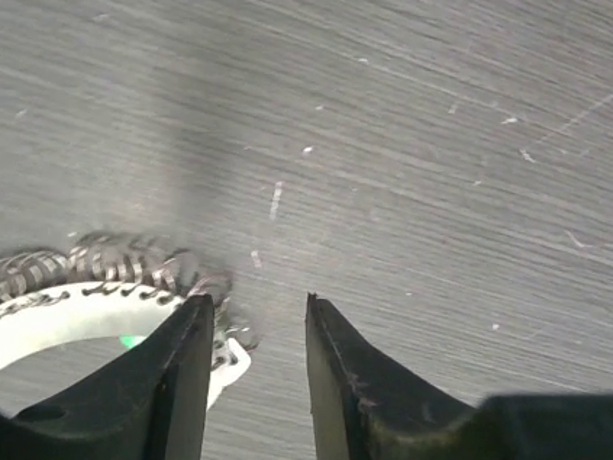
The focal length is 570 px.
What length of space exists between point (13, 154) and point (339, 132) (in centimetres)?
13.0

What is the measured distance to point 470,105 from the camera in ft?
0.79

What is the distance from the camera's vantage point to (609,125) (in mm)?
254

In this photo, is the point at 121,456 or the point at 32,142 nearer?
the point at 121,456

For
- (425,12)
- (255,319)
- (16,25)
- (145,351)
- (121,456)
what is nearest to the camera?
(121,456)

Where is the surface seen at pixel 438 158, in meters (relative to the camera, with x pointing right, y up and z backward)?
(0.055, 0.030, -0.245)

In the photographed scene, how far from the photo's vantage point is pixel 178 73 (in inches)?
8.57

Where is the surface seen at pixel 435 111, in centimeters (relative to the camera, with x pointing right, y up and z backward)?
(5.3, 4.9, -23.9)

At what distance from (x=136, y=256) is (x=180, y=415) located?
0.488ft

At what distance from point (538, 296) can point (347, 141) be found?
12.0 cm

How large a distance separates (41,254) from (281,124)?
113mm

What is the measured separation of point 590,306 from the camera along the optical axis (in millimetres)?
279

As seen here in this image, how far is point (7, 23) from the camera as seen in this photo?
20.2cm

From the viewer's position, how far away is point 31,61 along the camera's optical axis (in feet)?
0.68

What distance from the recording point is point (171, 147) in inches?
8.86

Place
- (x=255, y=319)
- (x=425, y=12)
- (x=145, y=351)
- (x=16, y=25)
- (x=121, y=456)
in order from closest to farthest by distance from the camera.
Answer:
(x=121, y=456)
(x=145, y=351)
(x=16, y=25)
(x=425, y=12)
(x=255, y=319)

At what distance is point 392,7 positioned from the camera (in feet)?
0.74

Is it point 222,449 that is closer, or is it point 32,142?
point 32,142

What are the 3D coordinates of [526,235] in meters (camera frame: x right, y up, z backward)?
(0.099, -0.003, -0.263)

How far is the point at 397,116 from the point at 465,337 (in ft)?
0.36

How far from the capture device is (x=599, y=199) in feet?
0.86

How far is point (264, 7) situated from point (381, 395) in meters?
0.17

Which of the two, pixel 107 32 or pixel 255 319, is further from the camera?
pixel 255 319
